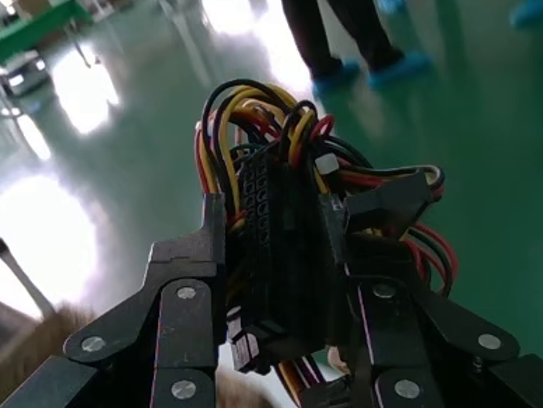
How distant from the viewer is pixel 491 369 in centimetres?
9.4

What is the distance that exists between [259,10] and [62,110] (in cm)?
173.1

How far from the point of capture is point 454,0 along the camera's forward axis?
339.3cm

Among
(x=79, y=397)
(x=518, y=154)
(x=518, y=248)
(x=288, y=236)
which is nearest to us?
(x=79, y=397)

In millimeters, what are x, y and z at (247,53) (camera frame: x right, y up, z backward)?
(-170, 995, -4070)

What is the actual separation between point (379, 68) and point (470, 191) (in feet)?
3.49

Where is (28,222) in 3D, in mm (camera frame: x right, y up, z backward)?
(-1297, -97, -3171)

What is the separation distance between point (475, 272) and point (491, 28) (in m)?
1.67

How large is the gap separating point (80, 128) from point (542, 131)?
305.6cm

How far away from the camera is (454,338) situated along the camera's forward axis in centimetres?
10.1

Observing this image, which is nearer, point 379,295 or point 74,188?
point 379,295

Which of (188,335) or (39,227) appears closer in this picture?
(188,335)

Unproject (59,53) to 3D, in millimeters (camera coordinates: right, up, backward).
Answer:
(-2232, 1572, -6282)

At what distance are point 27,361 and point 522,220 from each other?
1608 millimetres

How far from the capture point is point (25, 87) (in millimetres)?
5787

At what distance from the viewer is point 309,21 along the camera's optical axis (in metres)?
2.92

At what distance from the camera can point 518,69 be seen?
254.1cm

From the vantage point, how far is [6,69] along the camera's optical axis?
5733 mm

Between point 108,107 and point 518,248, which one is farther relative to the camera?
point 108,107

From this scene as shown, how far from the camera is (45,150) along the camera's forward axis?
159.67 inches

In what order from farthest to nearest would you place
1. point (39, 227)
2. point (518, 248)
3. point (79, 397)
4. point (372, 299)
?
point (39, 227) → point (518, 248) → point (372, 299) → point (79, 397)

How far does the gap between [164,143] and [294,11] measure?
1.01 metres

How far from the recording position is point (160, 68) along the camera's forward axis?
4.61 metres
